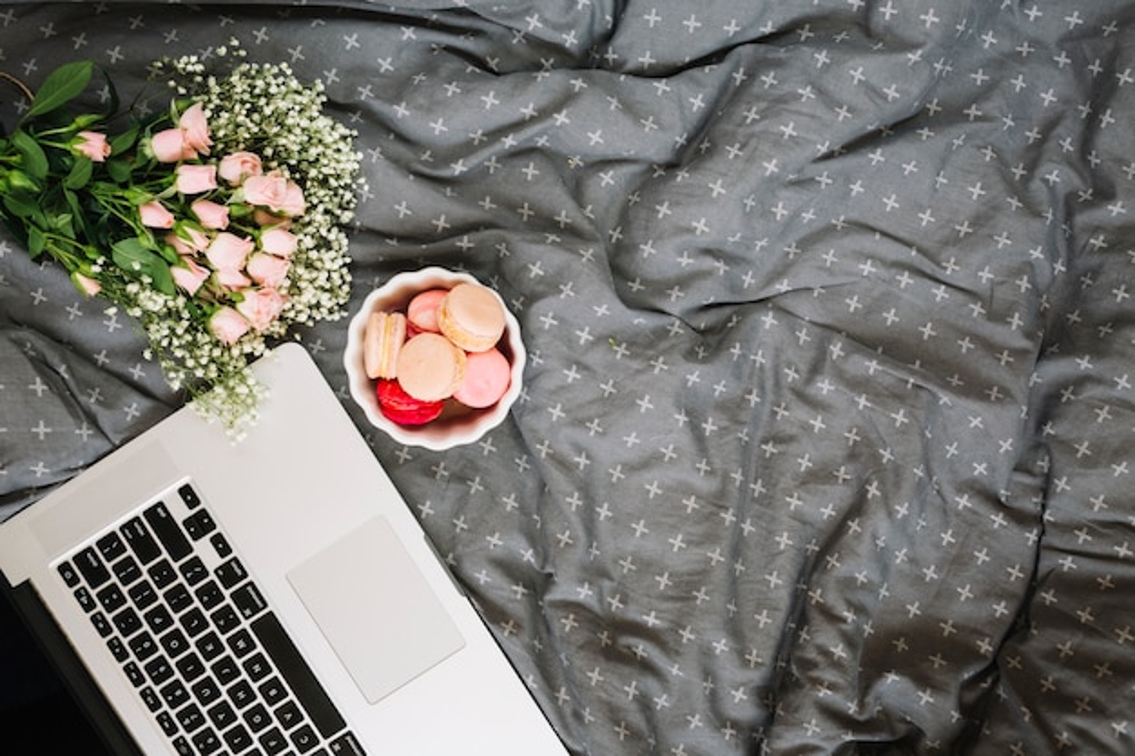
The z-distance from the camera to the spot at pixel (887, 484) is 119.6 cm.
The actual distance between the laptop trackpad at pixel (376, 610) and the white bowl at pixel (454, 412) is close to 14.2 cm.
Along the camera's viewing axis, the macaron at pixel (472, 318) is 114.8 cm out.
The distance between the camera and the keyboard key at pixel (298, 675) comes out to 116.3 cm.
